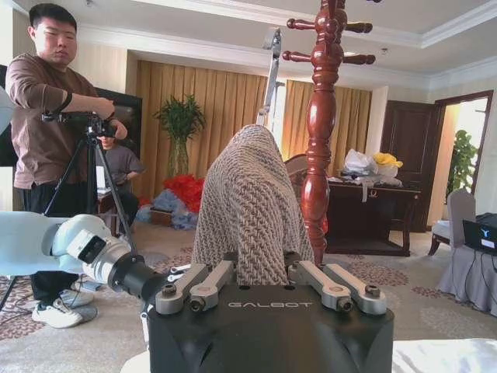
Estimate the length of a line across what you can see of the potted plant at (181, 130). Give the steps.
Real size ≈ 98.7 cm
Opposite edges: (175, 99), (188, 162)
Apparent size = √((188 − 175)² + (162 − 99)²) = 64 px
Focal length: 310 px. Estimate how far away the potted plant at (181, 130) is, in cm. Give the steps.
Distance = focal length × real size ÷ apparent size = 310 × 98.7 ÷ 64 = 478.1 cm
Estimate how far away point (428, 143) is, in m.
4.79
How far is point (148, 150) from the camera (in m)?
4.89
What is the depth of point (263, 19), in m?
3.37
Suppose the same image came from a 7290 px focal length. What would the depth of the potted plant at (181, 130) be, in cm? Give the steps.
Distance = focal length × real size ÷ apparent size = 7290 × 98.7 ÷ 64 = 11242.5 cm
